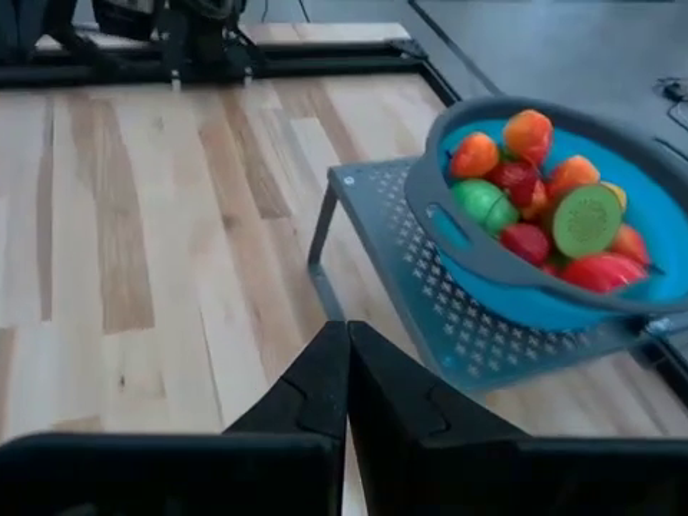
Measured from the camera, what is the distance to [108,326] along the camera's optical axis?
413 mm

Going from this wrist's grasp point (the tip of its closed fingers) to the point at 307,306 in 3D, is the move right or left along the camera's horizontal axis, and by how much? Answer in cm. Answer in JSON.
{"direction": "left", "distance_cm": 3.9}

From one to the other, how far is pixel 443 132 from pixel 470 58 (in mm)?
2879

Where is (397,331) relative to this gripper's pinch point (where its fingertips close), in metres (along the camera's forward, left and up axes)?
(0.372, -0.053, -0.056)

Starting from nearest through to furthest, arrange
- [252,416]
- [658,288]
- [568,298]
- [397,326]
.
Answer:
[252,416]
[568,298]
[658,288]
[397,326]

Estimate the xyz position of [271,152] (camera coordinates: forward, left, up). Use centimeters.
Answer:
(61.6, 9.7, 14.0)

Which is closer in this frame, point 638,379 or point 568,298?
point 568,298

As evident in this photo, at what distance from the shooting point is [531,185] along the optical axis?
13.37 inches

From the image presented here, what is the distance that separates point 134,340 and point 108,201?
18.4 cm

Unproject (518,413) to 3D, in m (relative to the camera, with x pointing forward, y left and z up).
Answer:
(0.451, -0.163, -0.146)

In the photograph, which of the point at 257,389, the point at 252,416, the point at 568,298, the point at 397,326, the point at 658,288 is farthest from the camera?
the point at 397,326

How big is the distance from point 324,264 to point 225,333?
13.7 cm

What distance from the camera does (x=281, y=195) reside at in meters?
0.569

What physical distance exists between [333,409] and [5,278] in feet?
1.576

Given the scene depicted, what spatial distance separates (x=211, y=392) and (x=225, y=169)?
0.960 ft

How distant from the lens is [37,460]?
3.3 cm

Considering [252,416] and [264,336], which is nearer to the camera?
[252,416]

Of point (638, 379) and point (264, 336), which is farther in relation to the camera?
point (638, 379)

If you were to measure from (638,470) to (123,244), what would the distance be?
1.663 feet

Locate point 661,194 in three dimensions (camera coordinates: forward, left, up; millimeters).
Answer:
(358, -230, 47)

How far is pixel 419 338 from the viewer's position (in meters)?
0.318

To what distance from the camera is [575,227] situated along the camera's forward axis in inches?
12.75

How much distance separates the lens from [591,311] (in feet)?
0.910

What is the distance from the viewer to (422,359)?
316 millimetres

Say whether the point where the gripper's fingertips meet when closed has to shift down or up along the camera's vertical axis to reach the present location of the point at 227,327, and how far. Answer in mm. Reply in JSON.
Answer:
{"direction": "down", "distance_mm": 48}

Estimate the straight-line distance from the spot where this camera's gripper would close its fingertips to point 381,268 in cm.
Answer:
24.4

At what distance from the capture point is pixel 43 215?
1.552ft
